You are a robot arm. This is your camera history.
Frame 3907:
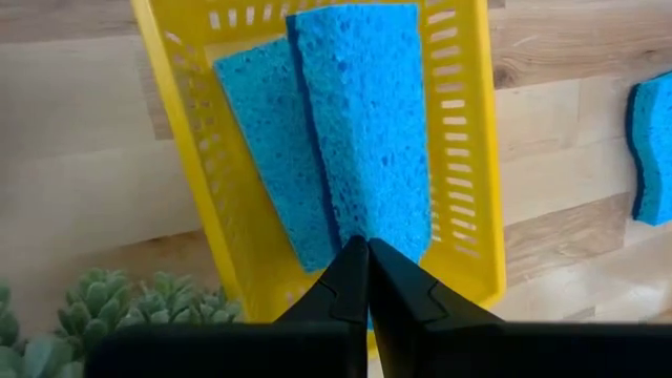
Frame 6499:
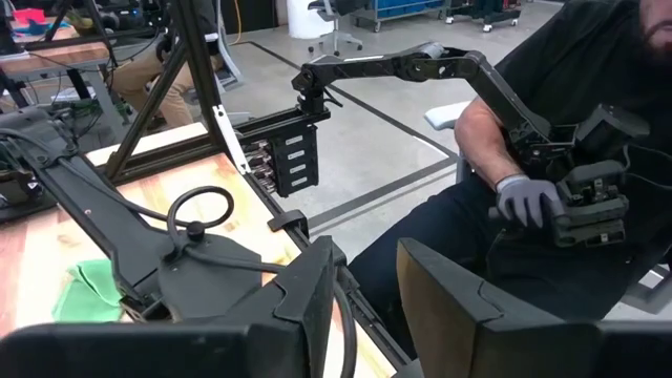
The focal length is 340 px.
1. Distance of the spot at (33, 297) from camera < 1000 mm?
yep
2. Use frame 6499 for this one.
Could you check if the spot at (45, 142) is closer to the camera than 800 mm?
yep
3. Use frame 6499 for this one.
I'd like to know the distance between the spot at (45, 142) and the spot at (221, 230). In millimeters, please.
301
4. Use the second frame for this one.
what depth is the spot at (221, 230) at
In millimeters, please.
595
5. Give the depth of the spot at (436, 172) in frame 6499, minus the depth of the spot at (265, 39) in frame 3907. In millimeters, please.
2210
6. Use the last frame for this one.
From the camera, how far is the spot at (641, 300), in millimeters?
757
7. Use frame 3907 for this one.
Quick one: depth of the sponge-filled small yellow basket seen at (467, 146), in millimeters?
144
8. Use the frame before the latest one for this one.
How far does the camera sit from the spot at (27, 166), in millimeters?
136
